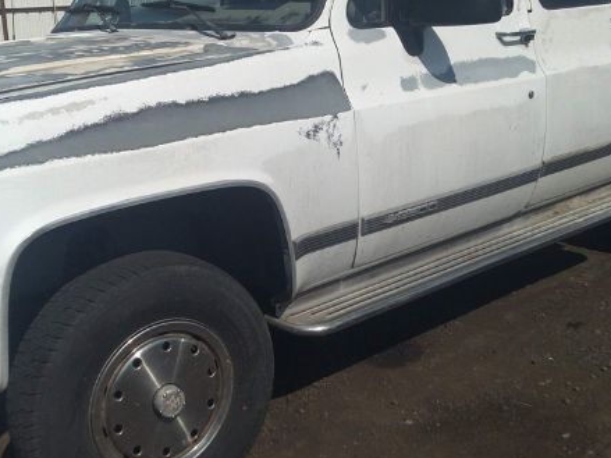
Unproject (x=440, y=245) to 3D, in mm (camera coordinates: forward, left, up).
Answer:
(3741, -592, -70)

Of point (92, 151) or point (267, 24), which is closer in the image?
point (92, 151)

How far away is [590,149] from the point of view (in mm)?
4245

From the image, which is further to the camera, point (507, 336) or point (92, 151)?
point (507, 336)

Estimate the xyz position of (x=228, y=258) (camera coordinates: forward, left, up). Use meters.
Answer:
(3.18, 0.29, -0.11)

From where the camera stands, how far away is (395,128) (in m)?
3.21

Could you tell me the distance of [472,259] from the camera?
3748 millimetres

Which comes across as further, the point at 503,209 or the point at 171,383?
the point at 503,209

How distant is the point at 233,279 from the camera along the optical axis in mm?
2929

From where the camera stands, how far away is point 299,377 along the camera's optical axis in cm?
392

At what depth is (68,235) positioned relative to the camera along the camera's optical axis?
271 centimetres

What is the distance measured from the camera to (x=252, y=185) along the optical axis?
2790mm

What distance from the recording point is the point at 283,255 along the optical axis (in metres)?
3.02

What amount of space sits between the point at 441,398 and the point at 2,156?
7.15ft

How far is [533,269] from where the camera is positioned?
5237 millimetres

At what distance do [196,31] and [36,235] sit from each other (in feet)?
4.76

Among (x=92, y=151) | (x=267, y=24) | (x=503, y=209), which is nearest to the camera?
(x=92, y=151)

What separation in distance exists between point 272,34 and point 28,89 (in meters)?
1.02

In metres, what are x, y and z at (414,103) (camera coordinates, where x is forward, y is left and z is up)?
(3.27, -0.42, 0.49)

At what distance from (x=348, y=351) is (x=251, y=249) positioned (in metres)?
1.26

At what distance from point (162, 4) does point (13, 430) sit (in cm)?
213

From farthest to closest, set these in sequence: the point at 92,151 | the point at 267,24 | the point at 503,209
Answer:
1. the point at 503,209
2. the point at 267,24
3. the point at 92,151

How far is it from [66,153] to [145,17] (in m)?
1.65
